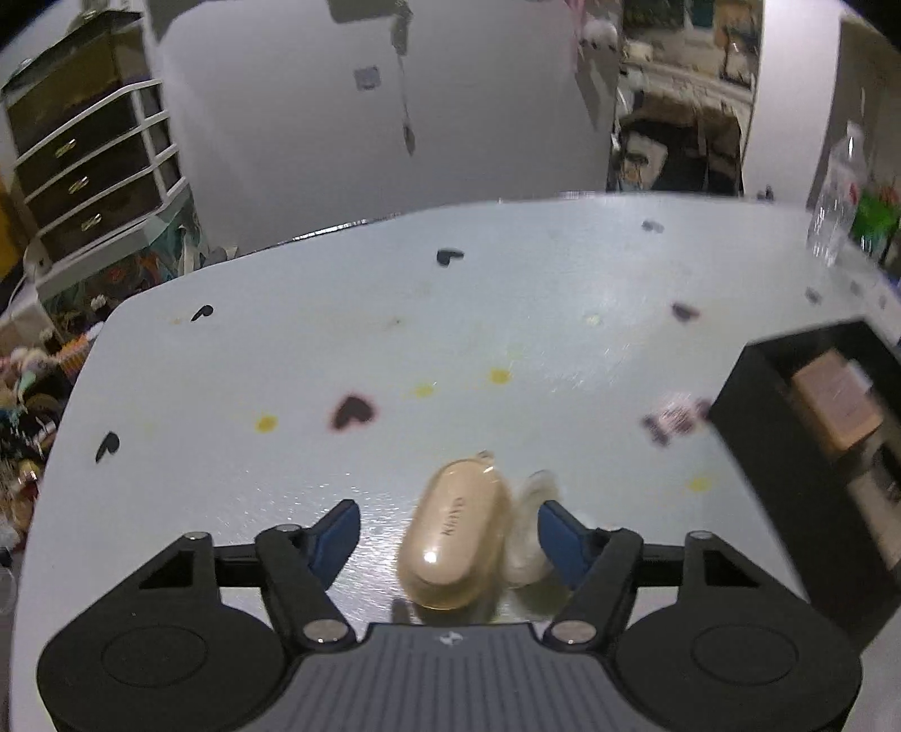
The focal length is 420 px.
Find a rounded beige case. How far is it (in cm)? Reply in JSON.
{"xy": [451, 545], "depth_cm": 17.2}
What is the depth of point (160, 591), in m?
0.061
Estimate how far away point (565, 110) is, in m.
0.882
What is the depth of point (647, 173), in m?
0.957
